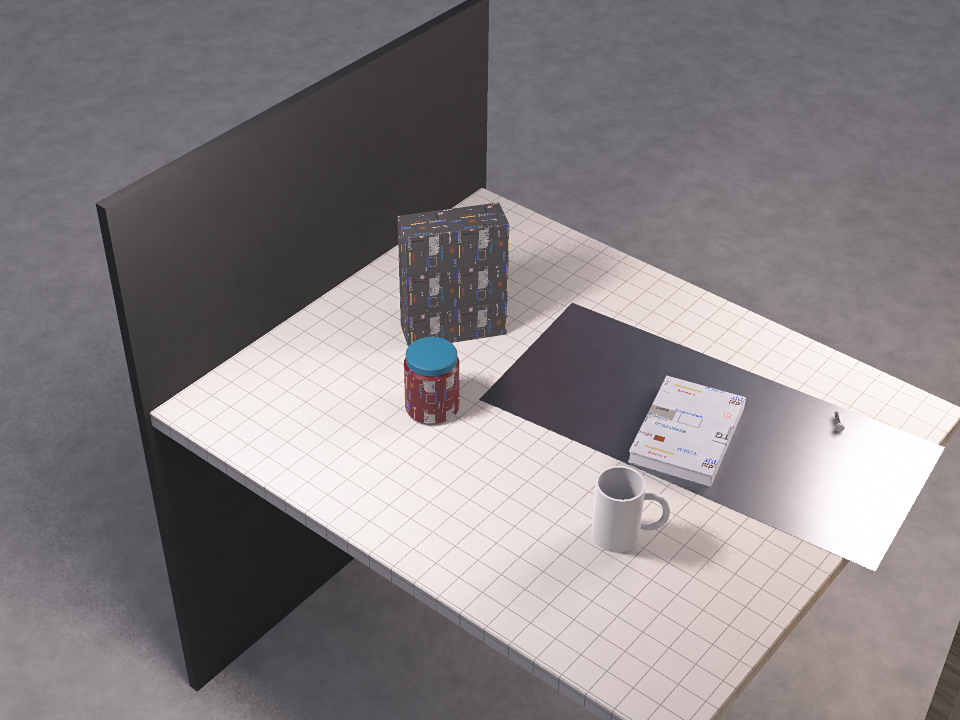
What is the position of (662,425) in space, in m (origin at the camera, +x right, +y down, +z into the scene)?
(0.269, 0.097, 2.116)

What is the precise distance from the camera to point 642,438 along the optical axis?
209.4 centimetres

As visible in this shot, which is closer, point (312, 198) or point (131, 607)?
point (312, 198)

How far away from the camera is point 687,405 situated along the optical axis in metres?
2.150

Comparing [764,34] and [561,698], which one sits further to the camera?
[764,34]

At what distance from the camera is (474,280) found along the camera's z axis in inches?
87.46

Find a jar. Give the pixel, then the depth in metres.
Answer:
[432,380], 2.084 metres

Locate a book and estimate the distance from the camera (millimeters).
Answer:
(687, 430), 2108 millimeters

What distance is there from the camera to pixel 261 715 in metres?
2.554

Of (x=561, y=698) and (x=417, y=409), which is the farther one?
(x=561, y=698)

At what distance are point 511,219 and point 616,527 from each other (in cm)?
80.3

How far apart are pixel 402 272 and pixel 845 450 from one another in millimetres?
719

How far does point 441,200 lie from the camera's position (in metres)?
2.545

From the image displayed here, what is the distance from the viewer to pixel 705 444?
2.086 metres

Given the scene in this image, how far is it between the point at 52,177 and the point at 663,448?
7.765 ft

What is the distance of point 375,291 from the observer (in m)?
2.392

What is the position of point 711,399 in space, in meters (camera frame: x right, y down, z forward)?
(0.349, 0.060, 2.161)

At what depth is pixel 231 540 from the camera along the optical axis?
8.116ft

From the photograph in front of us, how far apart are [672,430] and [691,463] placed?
7.2cm
